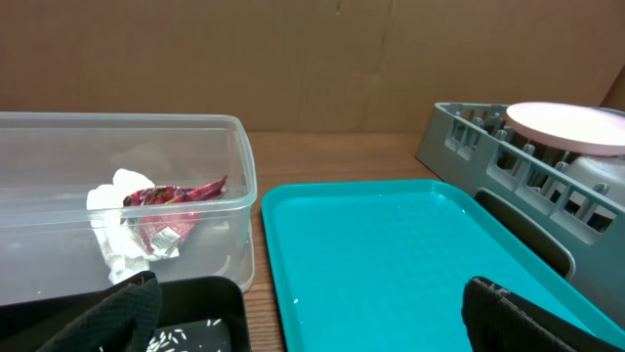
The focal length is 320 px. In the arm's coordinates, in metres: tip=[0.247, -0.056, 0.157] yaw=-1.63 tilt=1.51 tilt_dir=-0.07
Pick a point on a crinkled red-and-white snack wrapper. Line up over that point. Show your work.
Crinkled red-and-white snack wrapper: pixel (163, 230)
Spot straight below the gripper: below the image
Error right in the image ≈ -0.102 m
Error up in the image ≈ 0.123 m
Image right, in the arm's axes = (cos(yaw), sin(yaw)) = (cos(-1.63), sin(-1.63)) = (-0.059, -0.998)
Image up, in the arm's axes = (-sin(yaw), cos(yaw)) = (0.998, -0.059)
Move = error right · image right + error up · image up = -0.102 · (-0.059, -0.998) + 0.123 · (0.998, -0.059) = (0.129, 0.095) m
New position = tip + move = (0.247, -0.056) + (0.129, 0.095) = (0.376, 0.039) m
Length of the move = √(0.129² + 0.095²) = 0.160 m
Lined up already (within 0.02 m)? 0.160 ≥ 0.02, so no
